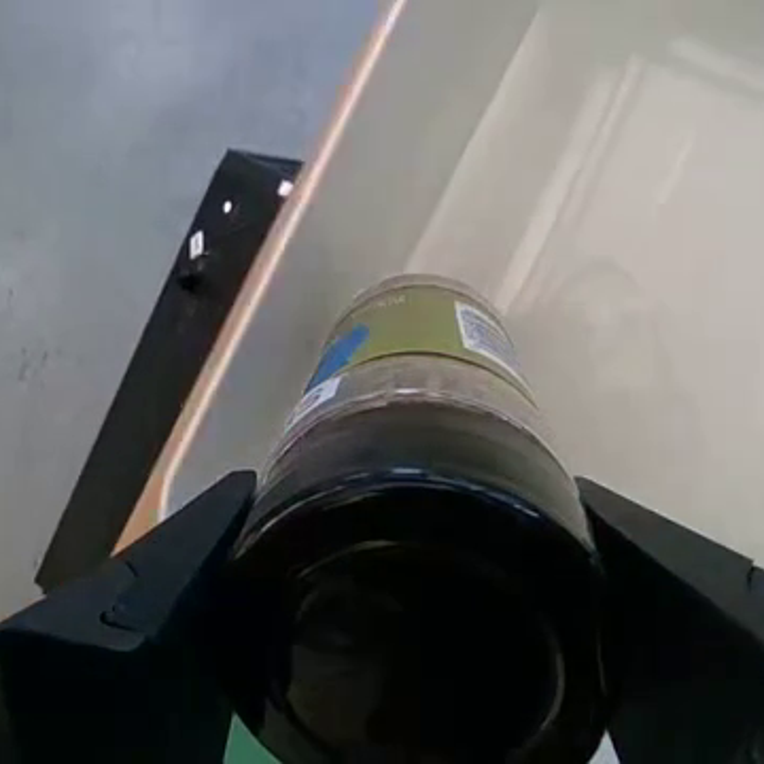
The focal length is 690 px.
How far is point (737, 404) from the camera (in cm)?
17.1
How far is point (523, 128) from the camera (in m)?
0.180
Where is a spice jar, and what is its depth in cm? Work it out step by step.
Position in the image: (419, 455)
Opposite edges: (247, 521), (586, 521)
Span in pixels = 586 - 247 = 339 px
Physical span: about 3.6 cm
Depth = focal length * physical span / span in pixels = 690 * 3.6 / 339 = 7.3 cm
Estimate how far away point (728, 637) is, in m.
0.063
